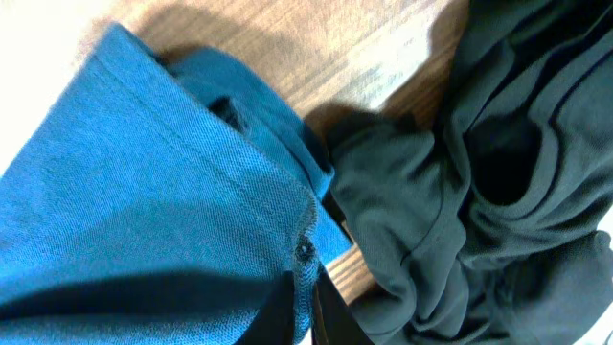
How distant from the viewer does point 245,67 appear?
6.65 inches

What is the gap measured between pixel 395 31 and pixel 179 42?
0.12 m

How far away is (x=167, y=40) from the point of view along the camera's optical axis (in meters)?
0.17

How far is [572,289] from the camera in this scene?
197mm

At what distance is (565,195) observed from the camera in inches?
6.26

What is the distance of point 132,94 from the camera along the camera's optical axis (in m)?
0.12

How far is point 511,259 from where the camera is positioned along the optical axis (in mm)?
218

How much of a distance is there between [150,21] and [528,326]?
310mm

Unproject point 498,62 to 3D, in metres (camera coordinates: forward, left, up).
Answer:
(0.166, -0.105, 0.058)

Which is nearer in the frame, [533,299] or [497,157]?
[497,157]

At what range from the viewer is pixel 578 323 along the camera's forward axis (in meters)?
0.21

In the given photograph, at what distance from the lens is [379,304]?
0.21 m

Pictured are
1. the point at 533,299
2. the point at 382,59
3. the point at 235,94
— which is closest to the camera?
the point at 235,94

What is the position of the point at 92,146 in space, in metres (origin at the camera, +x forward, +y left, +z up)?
(0.128, 0.087, 0.010)

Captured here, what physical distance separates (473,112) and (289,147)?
0.10 meters

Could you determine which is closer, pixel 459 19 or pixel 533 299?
pixel 459 19

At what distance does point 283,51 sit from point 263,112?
38 millimetres

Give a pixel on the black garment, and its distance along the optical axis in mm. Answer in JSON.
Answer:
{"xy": [498, 172], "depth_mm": 183}
